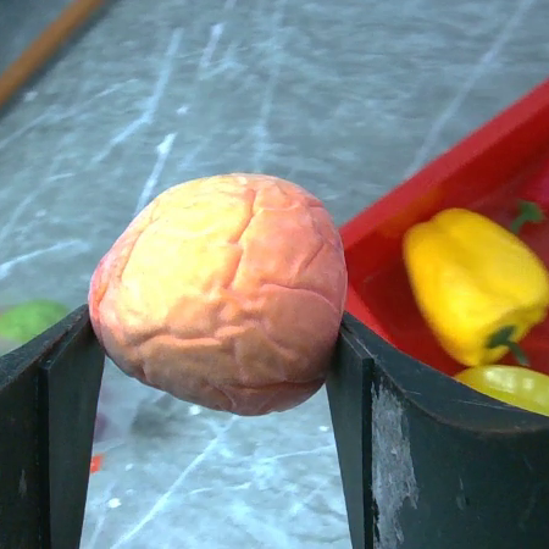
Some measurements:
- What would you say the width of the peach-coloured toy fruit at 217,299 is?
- About 6 centimeters, judging by the image.
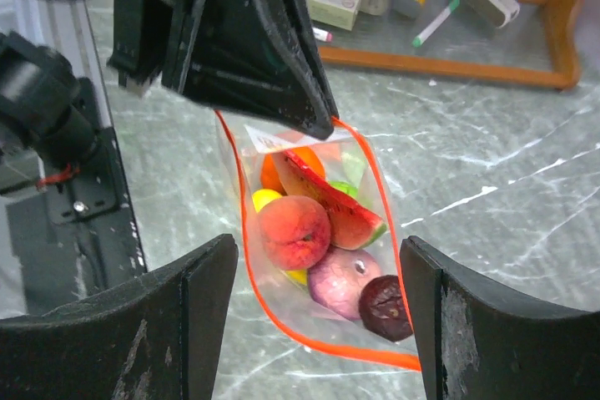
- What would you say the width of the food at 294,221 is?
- About 6 centimeters, judging by the image.
